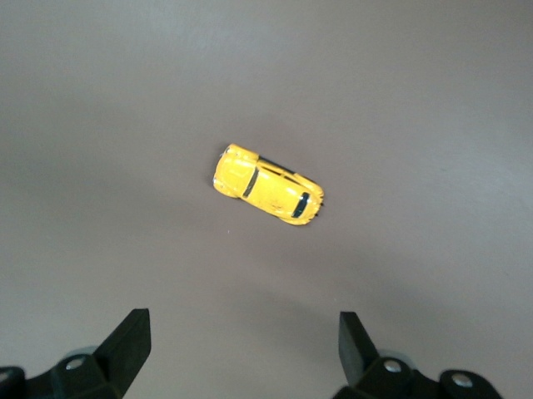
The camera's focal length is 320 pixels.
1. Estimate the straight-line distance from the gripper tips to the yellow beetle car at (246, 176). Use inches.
6.0
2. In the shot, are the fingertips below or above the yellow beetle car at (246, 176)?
below
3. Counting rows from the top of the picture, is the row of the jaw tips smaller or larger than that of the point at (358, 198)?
larger
